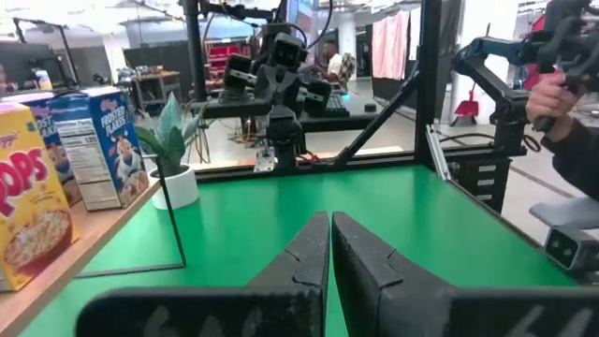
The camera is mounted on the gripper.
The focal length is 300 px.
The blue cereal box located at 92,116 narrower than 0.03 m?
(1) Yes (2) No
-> 2
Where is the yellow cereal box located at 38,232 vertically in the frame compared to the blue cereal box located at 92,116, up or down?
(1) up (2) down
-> 2
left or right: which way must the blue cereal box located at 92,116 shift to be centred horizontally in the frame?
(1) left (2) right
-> 2
